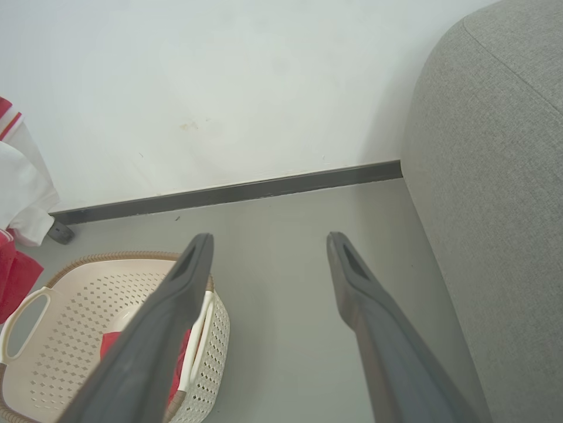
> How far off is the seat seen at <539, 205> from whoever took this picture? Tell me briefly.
Relative to the camera, the seat seen at <539, 205> sits at a depth of 19.1 centimetres.
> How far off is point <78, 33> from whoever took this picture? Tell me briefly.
Relative to the camera, point <78, 33> sits at a depth of 43.5 centimetres.
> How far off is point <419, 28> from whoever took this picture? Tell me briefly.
Relative to the camera, point <419, 28> sits at a depth of 41.1 centimetres.
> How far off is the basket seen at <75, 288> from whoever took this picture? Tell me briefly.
Relative to the camera, the basket seen at <75, 288> sits at a depth of 46.8 centimetres.
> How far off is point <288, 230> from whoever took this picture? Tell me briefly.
Relative to the camera, point <288, 230> sits at a depth of 59.0 centimetres.
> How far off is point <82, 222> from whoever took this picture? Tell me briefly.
Relative to the camera, point <82, 222> sits at a depth of 76.6 centimetres.
